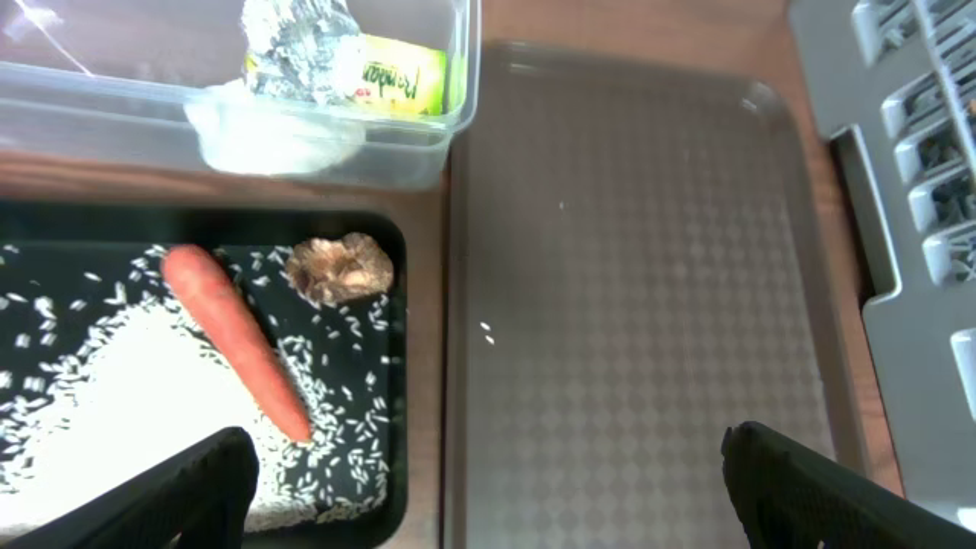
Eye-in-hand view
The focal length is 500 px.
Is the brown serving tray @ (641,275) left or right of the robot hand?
right
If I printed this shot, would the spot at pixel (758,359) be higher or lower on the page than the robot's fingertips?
higher
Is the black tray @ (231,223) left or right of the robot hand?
left
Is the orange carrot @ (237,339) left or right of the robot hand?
left
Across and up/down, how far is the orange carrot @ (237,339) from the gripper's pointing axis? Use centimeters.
14 centimeters to the left; 8 centimeters down
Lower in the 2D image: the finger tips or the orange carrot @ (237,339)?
the finger tips
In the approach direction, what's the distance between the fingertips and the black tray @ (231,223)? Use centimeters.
21 centimeters
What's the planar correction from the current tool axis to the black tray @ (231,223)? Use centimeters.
16 centimeters to the left; 3 centimeters down
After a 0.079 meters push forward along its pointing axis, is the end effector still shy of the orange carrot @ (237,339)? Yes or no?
yes
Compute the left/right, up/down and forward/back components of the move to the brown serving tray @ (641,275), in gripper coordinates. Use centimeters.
11 centimeters to the right; 9 centimeters down; 26 centimeters forward
